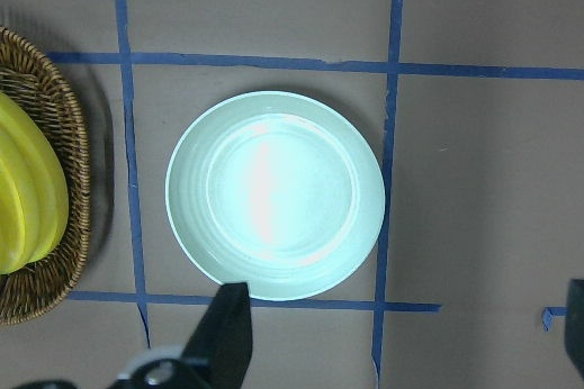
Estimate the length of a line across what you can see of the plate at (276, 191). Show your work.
Real size ≈ 19.8 cm
Edge pixels: (172, 154), (377, 235)
Size in pixels = √((377 - 172)² + (235 - 154)²) = 220 px
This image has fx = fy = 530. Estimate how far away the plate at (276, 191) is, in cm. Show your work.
Depth = focal length · real size / size in pixels = 530 · 19.8 / 220 = 47.7 cm
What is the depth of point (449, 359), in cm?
54.5
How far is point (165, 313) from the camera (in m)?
0.529
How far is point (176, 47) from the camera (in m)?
0.463
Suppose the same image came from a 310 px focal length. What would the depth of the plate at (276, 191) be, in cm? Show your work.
Depth = focal length · real size / size in pixels = 310 · 19.8 / 220 = 27.9 cm
